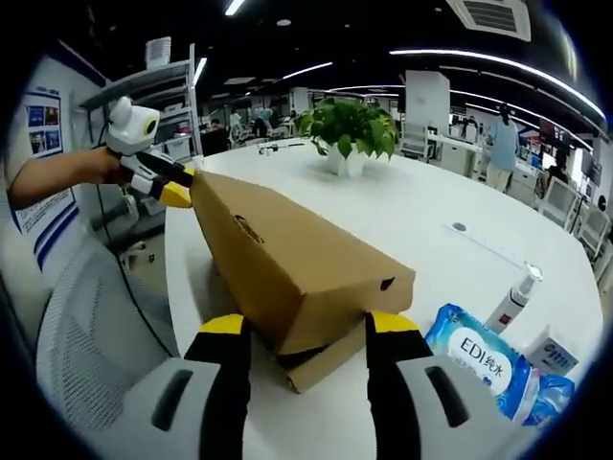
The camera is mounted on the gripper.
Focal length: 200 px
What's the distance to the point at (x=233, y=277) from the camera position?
~11.7 centimeters

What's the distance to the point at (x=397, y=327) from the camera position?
~8.3 centimeters

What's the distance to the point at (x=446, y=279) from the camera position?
~27.2 centimeters

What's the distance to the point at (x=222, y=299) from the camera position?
~27.3 centimeters

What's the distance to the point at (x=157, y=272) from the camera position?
~140.1 centimeters

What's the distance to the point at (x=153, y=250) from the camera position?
~166.4 centimeters

